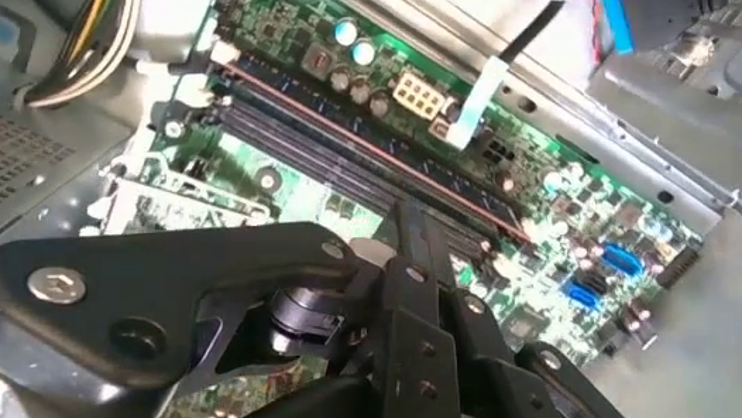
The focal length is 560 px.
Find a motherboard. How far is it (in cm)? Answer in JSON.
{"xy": [318, 119], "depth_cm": 20.7}
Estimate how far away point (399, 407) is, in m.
0.07
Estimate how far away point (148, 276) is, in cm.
7.9
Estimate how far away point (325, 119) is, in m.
0.20
